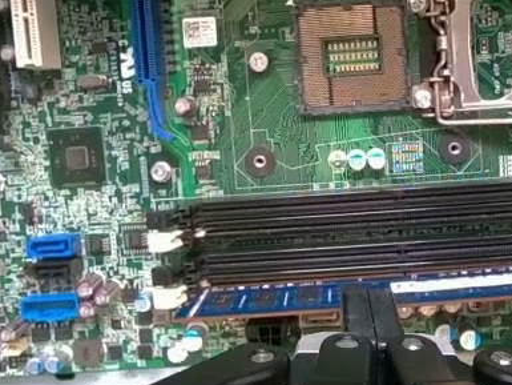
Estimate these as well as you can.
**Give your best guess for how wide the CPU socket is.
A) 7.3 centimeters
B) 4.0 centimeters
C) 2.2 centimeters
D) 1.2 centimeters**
B) 4.0 centimeters

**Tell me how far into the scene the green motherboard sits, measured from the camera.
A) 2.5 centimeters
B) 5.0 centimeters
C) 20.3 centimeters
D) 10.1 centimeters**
C) 20.3 centimeters

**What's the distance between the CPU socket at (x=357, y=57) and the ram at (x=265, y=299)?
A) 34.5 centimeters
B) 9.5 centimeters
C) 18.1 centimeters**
B) 9.5 centimeters

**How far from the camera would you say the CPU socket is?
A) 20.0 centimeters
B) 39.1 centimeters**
A) 20.0 centimeters

